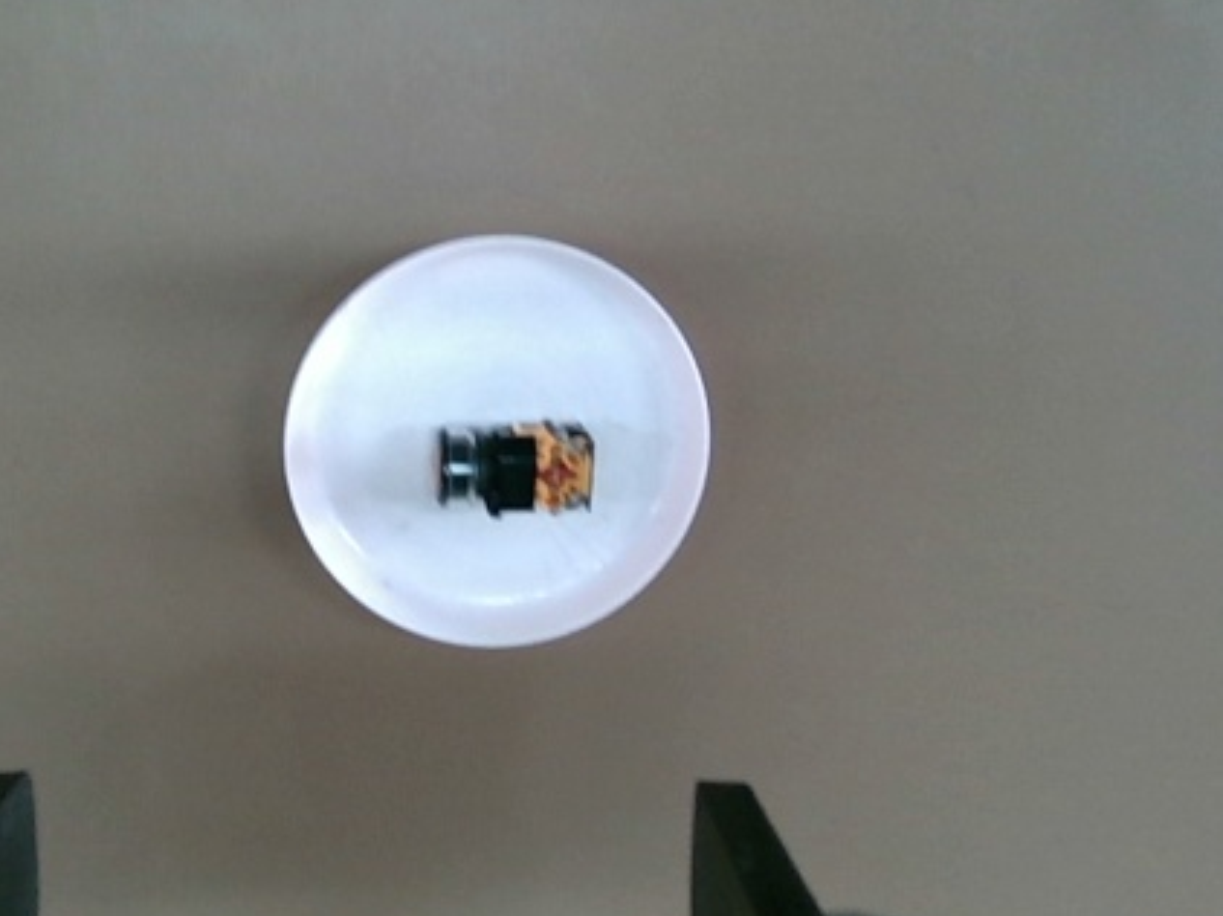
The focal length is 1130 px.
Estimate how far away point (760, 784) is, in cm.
55.5
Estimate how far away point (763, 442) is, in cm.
51.3
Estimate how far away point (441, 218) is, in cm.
48.1
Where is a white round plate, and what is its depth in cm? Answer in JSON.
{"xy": [482, 331], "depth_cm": 48.9}
